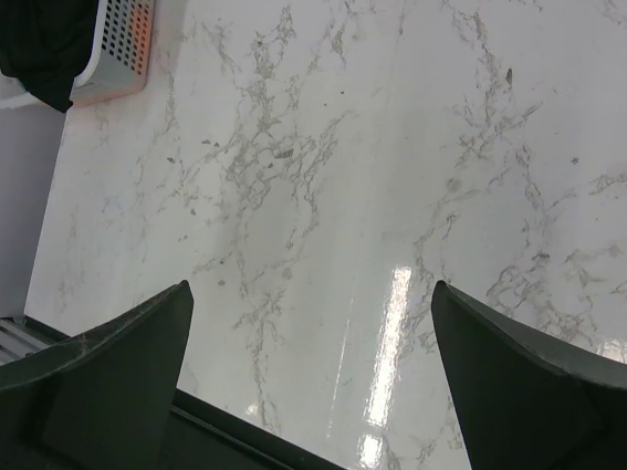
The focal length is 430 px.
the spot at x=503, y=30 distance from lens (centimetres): 38.7
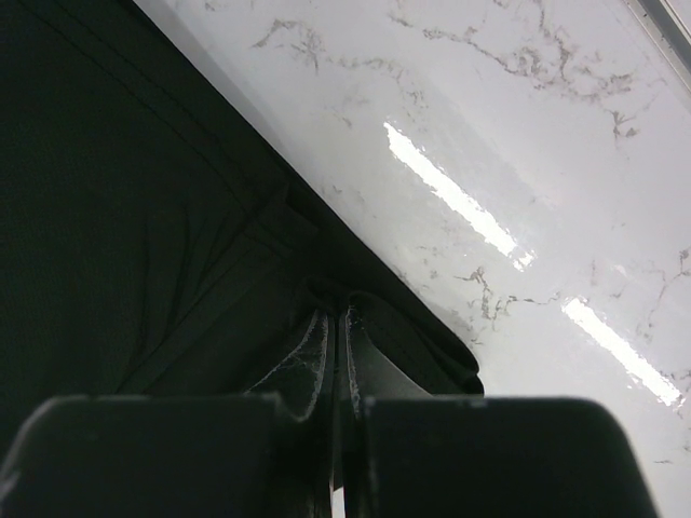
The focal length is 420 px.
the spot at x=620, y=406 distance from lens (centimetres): 19.1
